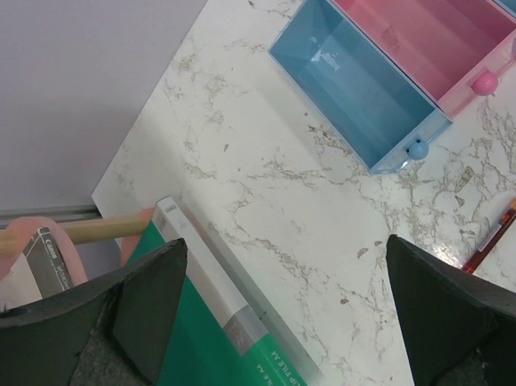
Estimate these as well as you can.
Along the viewing direction, how far away is the pink bin at column 451, row 38, in centimeters? Number only.
Answer: 32.5
Along whichever side is longest, how long is the light blue bin at column 374, row 105, in centimeters? Number only.
Answer: 18.1
What depth would a depth sensor at the camera report for the light blue bin at column 374, row 105, in centimeters? Number only.
Answer: 36.5
